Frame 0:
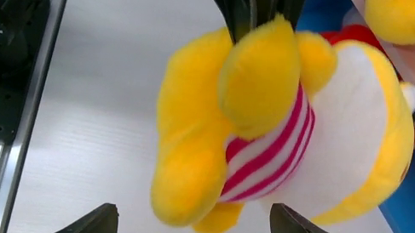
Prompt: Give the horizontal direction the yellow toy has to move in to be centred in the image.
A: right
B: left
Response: B: left

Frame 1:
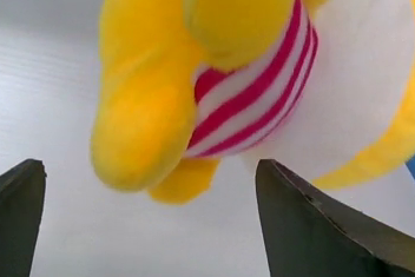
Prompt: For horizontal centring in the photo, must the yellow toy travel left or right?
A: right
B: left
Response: B: left

